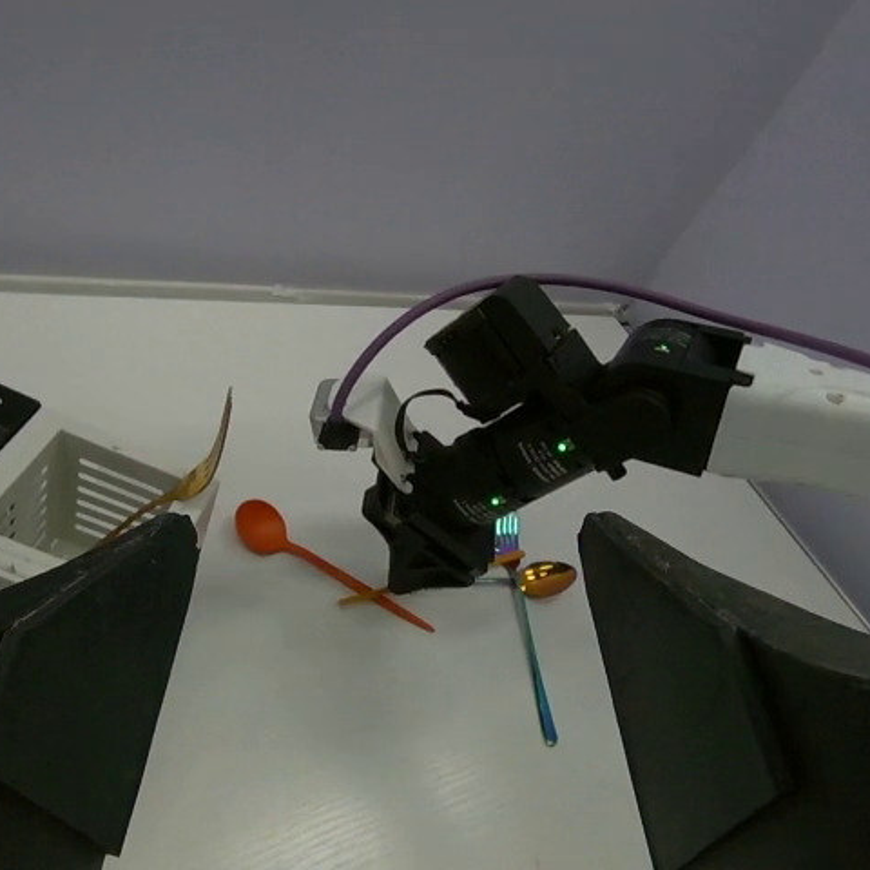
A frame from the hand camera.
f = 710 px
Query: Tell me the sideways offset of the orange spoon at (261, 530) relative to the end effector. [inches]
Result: Left: 4.3 in
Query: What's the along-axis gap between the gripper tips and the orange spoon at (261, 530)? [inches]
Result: 8.1 in
